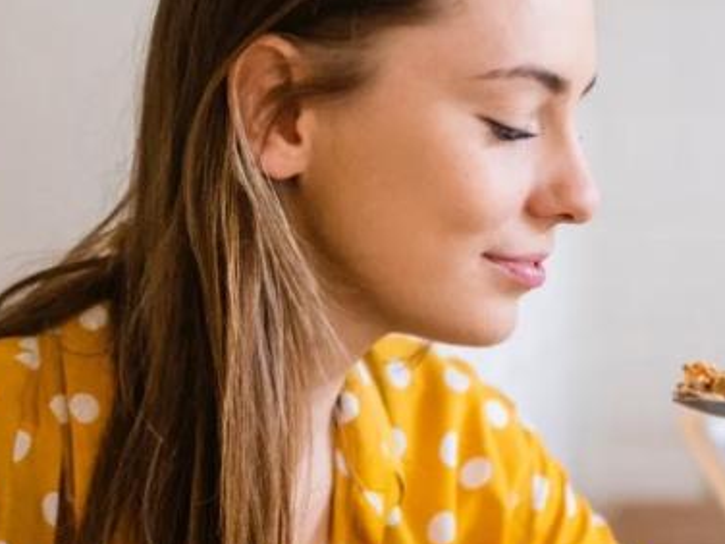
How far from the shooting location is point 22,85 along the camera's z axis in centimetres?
158

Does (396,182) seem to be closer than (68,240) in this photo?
Yes

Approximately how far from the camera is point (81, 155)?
1.58m

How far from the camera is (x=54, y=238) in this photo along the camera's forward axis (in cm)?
158

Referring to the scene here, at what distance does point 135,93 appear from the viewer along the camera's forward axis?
5.08 ft

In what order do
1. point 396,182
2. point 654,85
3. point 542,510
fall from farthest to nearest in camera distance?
point 654,85 > point 542,510 > point 396,182

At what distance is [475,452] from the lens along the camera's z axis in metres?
1.48

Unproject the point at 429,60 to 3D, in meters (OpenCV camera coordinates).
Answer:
(0.04, -0.11, 1.25)

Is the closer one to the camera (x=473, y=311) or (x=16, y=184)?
(x=473, y=311)

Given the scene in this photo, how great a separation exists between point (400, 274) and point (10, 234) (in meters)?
0.42

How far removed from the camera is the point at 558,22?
1.27 metres

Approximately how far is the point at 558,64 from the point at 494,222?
0.31 feet

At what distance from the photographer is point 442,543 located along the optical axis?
1430 mm

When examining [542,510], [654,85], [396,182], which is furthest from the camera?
[654,85]

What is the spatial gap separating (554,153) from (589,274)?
4.22ft

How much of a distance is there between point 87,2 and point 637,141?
1.06 metres

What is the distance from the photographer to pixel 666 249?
253 cm

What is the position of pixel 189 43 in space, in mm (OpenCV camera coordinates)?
(-94, -125, 1290)

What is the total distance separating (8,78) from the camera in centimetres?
158

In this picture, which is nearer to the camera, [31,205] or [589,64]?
[589,64]

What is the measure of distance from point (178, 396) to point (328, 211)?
5.1 inches

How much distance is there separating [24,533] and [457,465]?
31 centimetres

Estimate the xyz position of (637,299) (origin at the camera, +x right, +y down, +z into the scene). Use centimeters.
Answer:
(30, 3, 253)
